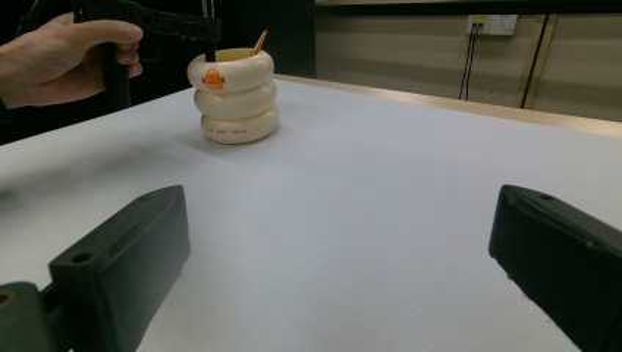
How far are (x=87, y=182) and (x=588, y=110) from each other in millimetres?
1605

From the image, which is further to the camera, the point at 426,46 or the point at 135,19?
the point at 426,46

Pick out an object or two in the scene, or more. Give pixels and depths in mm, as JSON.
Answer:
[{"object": "cream ringed holder", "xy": [235, 94], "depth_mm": 359}]

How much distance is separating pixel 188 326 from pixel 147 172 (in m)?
0.220

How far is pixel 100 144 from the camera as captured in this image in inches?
17.26

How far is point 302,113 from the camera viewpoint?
1.539 ft

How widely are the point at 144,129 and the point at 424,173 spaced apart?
398 millimetres

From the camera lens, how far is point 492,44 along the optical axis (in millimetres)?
1295

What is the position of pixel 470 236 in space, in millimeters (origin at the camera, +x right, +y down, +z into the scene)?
(116, 45, 231)

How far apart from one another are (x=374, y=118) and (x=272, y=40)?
107.9 cm

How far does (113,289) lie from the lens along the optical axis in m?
0.059

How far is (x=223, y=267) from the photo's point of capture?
227mm

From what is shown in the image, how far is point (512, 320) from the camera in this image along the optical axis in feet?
0.572

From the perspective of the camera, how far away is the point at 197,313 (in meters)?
0.196

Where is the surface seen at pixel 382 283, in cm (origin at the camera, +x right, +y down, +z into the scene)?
(4.6, 6.9, 20.3)

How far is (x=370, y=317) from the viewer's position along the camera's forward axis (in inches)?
7.26

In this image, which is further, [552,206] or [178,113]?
[178,113]

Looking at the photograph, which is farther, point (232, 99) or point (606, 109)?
point (606, 109)
